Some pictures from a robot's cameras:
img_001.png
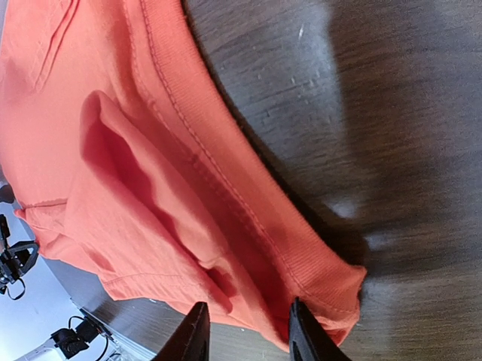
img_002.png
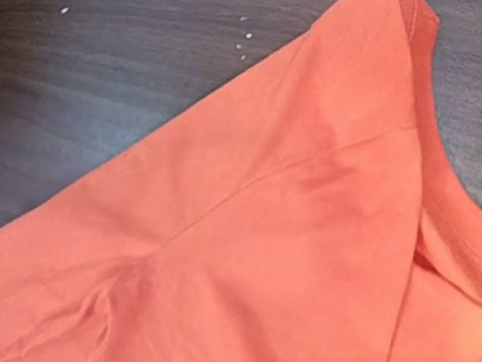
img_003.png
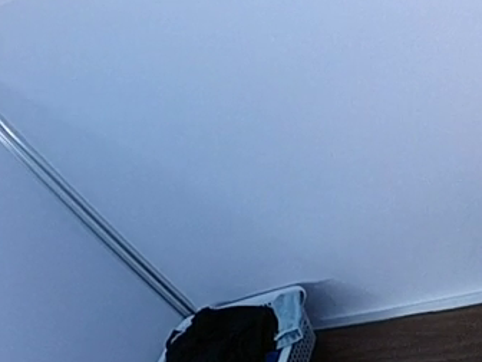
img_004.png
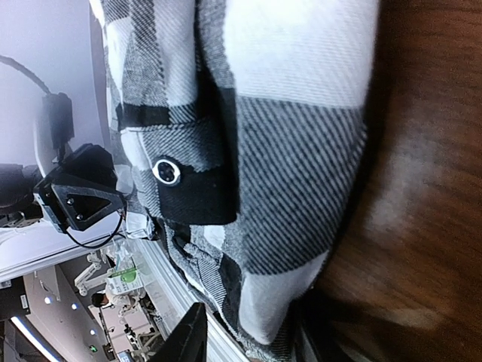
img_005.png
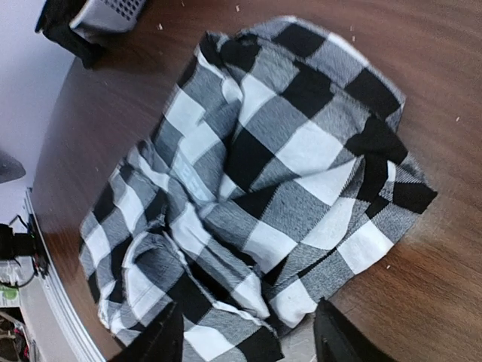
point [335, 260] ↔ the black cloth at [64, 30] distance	50.0 centimeters.
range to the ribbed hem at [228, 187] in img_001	9.3 centimeters.
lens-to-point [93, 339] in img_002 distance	25.8 centimeters.
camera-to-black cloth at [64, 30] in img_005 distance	30.5 centimeters.
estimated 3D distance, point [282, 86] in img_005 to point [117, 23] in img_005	32.9 centimeters.
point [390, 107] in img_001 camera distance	6.2 centimeters.
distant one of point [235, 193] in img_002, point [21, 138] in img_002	Point [21, 138] in img_002.
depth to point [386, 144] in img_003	61.4 centimeters.
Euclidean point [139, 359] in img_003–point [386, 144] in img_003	68.6 centimeters.
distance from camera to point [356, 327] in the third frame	80.7 centimeters.
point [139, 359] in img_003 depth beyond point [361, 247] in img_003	22.5 centimeters.
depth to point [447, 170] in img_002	20.4 centimeters.
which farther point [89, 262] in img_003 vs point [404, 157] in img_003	Point [89, 262] in img_003.
